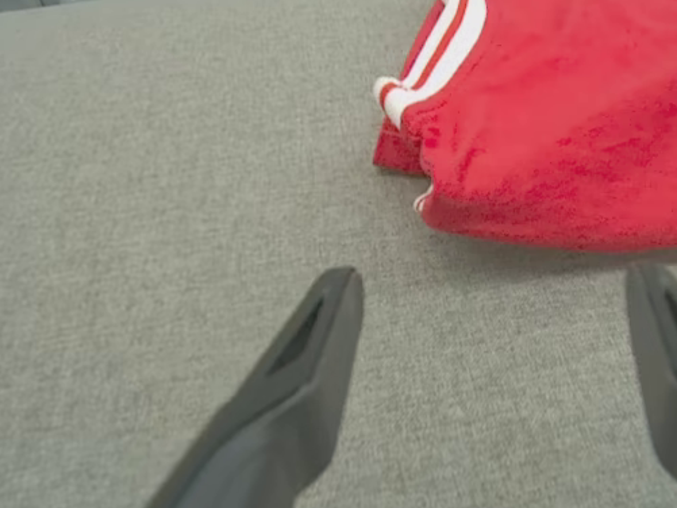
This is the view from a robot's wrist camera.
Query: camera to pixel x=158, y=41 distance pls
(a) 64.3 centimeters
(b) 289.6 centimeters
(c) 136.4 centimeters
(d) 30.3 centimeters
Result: d
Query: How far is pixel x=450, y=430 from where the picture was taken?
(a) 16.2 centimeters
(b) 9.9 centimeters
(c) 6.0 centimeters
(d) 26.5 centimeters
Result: a
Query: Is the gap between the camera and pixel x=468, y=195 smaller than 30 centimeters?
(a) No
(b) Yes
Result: b
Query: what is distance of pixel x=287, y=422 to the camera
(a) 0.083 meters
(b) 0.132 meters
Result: a
